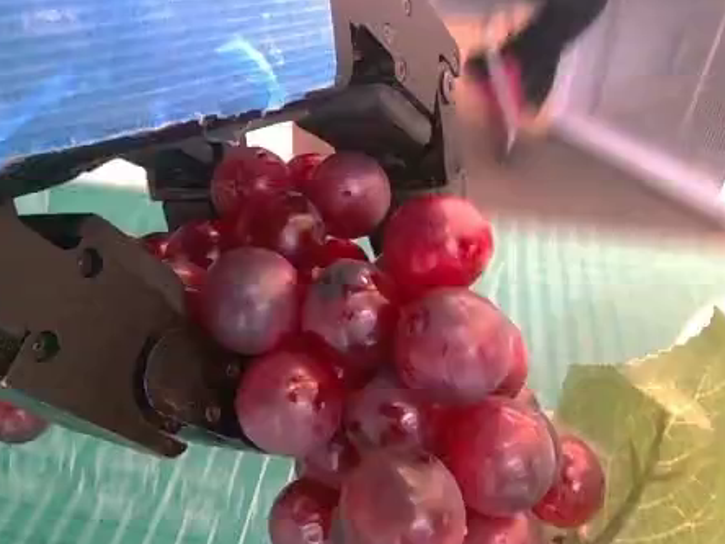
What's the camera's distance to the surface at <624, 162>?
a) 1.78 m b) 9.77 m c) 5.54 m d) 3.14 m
a

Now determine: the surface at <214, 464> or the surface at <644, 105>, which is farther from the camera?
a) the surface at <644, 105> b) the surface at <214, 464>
a

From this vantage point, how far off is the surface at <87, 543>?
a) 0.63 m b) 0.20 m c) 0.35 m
b

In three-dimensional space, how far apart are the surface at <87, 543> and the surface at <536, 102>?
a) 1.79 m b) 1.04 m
a

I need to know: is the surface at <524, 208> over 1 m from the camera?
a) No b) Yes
b

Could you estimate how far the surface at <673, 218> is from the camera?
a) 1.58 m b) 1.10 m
a

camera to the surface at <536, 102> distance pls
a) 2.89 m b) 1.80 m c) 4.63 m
b

